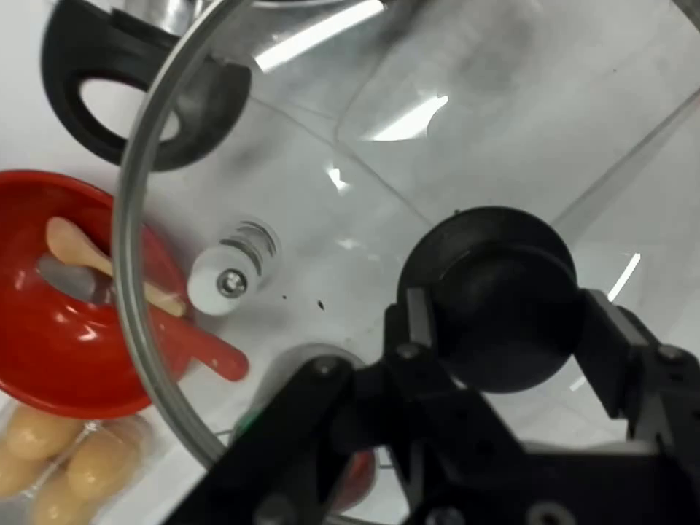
width check, the white bottle located at column 236, row 265 vs 1.6 centimetres: is it wider
Yes or no? Yes
need distance the white bottle located at column 236, row 265 to the lid located at column 434, row 110 14.6 centimetres
How far back from the lens is the lid located at column 434, row 110? 31.4 centimetres
Range to the white bottle located at column 236, row 265? 31.0 centimetres
